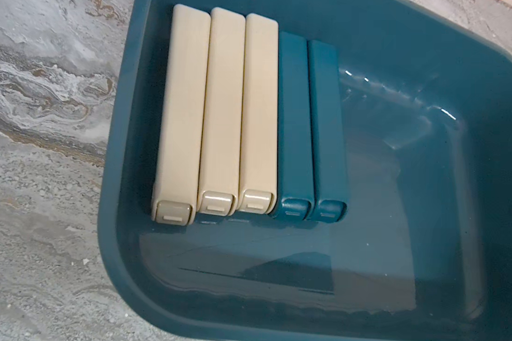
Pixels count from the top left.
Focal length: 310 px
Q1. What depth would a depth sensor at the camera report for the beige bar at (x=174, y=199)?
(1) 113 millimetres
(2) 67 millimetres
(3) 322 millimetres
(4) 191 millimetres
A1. 4

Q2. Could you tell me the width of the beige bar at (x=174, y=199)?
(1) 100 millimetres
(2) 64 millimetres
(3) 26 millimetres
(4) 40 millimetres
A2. 3

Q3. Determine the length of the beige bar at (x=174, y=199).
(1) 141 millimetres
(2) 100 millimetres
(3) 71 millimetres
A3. 1

